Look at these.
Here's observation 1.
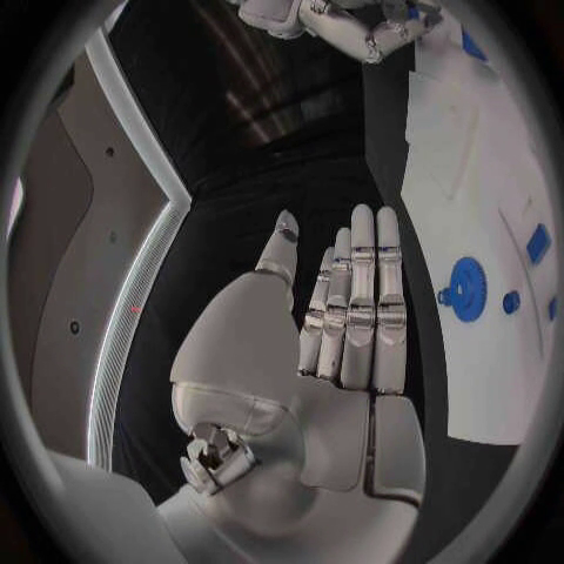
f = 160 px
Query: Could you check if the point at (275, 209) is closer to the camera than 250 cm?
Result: yes
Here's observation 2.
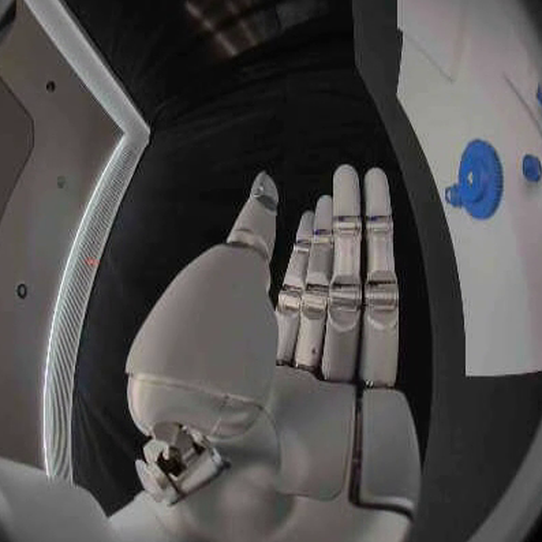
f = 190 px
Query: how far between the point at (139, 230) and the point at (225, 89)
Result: Somewhere around 97.3 cm.
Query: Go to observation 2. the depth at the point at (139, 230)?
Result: The camera is 94.2 cm from the point at (139, 230).
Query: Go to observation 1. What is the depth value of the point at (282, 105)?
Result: 78.6 cm.
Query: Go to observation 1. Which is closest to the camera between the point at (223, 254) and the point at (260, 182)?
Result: Pretty sure it's the point at (223, 254).
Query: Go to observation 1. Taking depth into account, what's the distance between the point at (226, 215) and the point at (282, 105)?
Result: Straight line: 76.2 cm.
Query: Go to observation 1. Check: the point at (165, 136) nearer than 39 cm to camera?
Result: no
